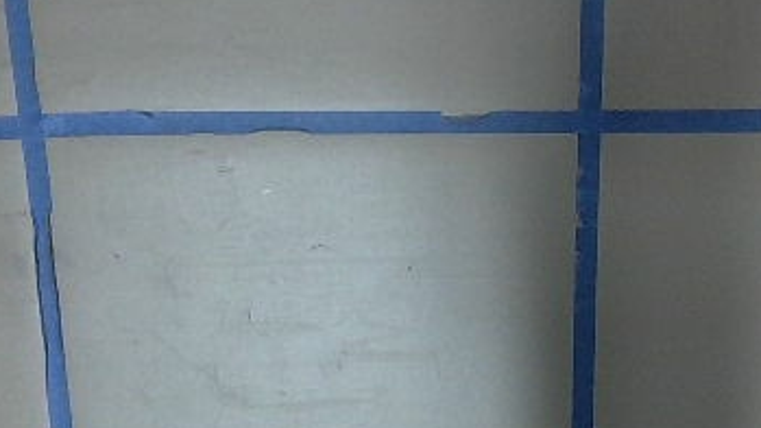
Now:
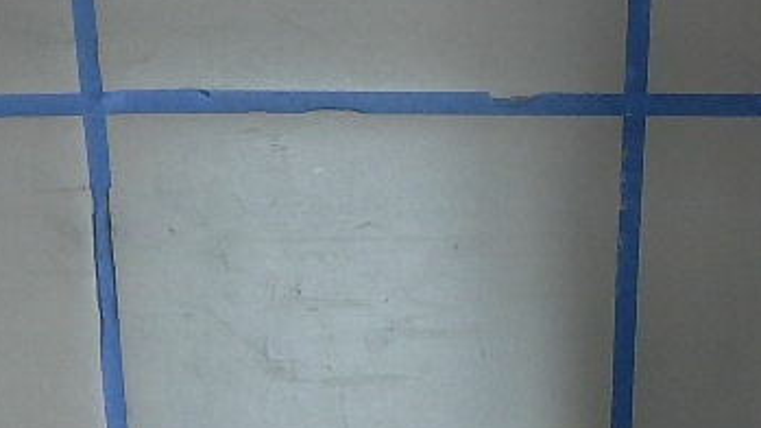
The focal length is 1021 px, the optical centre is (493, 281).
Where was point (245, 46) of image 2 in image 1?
[188, 66]
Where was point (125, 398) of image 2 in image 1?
[73, 427]
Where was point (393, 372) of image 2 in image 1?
[348, 396]
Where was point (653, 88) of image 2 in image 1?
[607, 105]
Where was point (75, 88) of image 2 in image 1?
[12, 111]
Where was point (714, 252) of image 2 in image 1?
[672, 270]
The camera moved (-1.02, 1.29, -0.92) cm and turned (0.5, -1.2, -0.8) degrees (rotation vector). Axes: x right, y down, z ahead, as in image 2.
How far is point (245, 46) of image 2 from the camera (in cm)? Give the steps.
In image 1: (188, 66)
Lens distortion: small
Corrected for the turn = (188, 66) rotated by (-0.5, 1.2, 0.8) degrees = (215, 72)
Disparity in x = 215 − 245 = -30 px
Pixels from centre = 215 − 493 = -278 px
Depth = (focal length × move right − pixels from centre × move ahead) ÷ disparity = (1021 × (-1.02) − (-278) × (-0.92)) ÷ (-30) = (-1041.42 − 255.76) ÷ (-30) = -1297.18 ÷ (-30) = 43.2 cm
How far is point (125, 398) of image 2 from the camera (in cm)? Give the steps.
In image 1: (73, 427)
Lens distortion: small
Corrected for the turn = (73, 427) rotated by (-0.5, 1.2, 0.8) degrees = (95, 429)
Disparity in y = 429 − 398 = 31 px
Pixels from centre = 429 − 281 = 148 px
Depth = (focal length × move down − pixels from centre × move ahead) ÷ disparity = (1021 × 1.29 − 148 × (-0.92)) ÷ 31 = (1317.09 − (-136.16)) ÷ 31 = 1453.25 ÷ 31 = 46.9 cm
